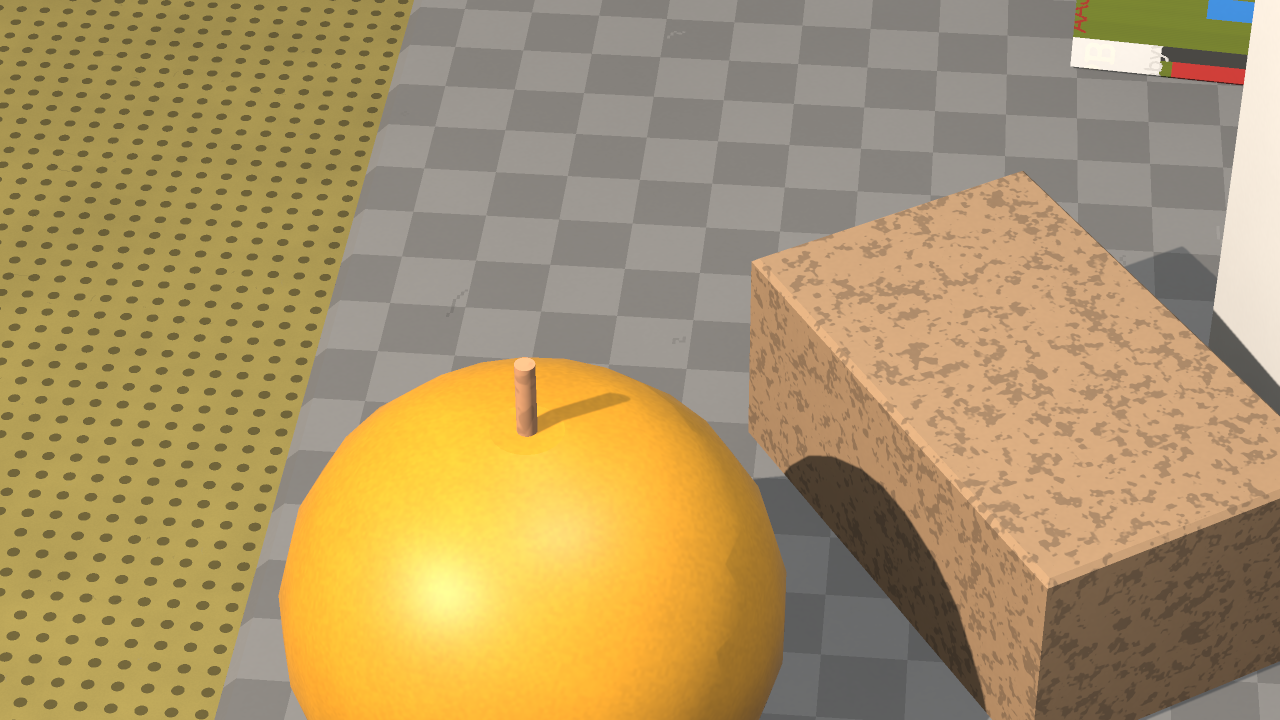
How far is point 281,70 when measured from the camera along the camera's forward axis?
1.730 metres

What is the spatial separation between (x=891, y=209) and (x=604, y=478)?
5.75 inches

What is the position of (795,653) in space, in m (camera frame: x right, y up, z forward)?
(0.021, -0.040, 0.436)

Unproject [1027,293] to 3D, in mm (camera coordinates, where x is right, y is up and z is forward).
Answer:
(53, 9, 443)

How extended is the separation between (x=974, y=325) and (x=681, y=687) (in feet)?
0.277

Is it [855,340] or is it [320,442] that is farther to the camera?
[320,442]

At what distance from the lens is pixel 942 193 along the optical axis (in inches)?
20.30

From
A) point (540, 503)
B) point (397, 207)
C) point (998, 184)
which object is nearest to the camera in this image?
point (540, 503)

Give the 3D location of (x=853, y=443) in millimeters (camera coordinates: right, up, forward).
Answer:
(29, -11, 438)

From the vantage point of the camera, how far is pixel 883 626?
0.440 meters

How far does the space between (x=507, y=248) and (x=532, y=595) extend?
0.142 m

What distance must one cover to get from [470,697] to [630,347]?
0.123m

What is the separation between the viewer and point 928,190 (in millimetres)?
516

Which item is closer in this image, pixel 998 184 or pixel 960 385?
pixel 960 385

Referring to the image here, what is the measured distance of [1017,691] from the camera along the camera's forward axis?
415 millimetres

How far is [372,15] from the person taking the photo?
1.771 metres

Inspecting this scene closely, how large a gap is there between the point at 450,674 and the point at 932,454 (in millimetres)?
79

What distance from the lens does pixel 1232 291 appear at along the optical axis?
0.458 meters

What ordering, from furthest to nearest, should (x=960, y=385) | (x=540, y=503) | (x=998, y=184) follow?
(x=998, y=184), (x=960, y=385), (x=540, y=503)

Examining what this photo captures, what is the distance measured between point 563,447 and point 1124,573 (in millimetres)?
76

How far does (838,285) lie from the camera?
1.458 feet

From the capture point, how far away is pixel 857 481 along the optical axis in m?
0.440
